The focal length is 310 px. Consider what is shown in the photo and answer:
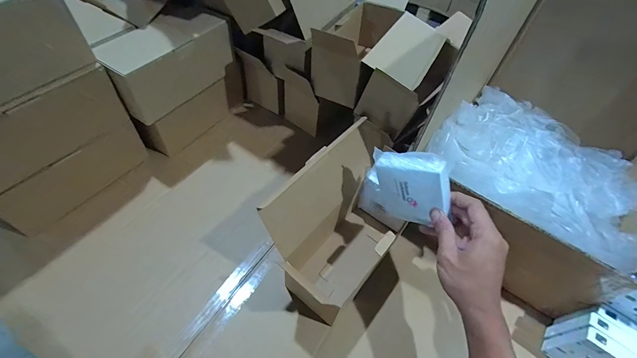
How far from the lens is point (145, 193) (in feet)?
1.74

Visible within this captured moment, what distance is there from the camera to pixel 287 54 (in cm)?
56.5

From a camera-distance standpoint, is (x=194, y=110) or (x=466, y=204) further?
(x=194, y=110)

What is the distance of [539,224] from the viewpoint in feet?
1.25

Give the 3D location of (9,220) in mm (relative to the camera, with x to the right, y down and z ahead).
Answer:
(-444, 60, 440)

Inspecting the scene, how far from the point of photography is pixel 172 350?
398 millimetres

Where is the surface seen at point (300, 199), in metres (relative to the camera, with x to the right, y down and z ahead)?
(-0.023, 0.026, 0.384)

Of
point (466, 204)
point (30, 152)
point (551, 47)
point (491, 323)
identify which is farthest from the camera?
point (551, 47)

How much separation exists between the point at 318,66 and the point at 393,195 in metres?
0.26

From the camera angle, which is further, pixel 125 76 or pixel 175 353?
pixel 125 76

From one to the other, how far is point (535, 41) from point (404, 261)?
0.43m

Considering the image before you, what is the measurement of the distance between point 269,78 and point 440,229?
446 mm

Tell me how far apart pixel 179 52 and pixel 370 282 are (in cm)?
47.1

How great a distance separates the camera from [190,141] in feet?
2.03

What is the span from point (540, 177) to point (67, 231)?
757mm

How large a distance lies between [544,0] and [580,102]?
0.19 metres

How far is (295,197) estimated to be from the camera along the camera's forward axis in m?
0.38

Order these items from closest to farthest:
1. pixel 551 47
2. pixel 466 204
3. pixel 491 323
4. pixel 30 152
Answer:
1. pixel 491 323
2. pixel 466 204
3. pixel 30 152
4. pixel 551 47

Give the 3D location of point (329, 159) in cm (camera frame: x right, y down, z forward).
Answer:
(1.5, -2.6, 40.4)

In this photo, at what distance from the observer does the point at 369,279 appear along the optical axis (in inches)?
18.81

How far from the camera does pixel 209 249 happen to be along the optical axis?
19.10 inches

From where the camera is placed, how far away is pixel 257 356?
0.41 meters

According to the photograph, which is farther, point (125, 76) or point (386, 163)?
point (125, 76)
